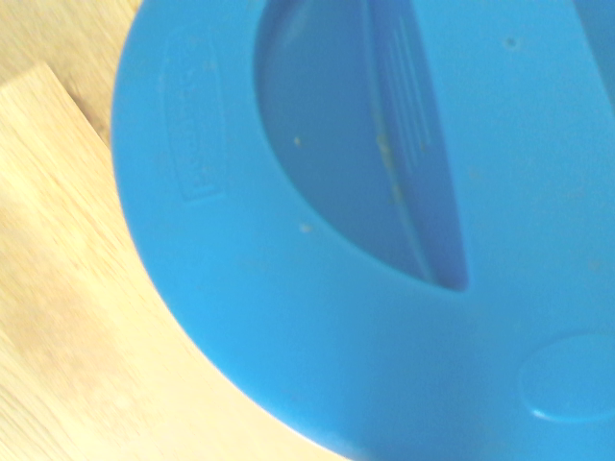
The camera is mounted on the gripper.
Distance from point (189, 401) to point (176, 442)?
a: 4 mm
b: 8 mm
c: 29 mm
d: 15 mm
Answer: c: 29 mm
So how far is point (60, 58) from point (36, 68)?
Answer: 12 mm
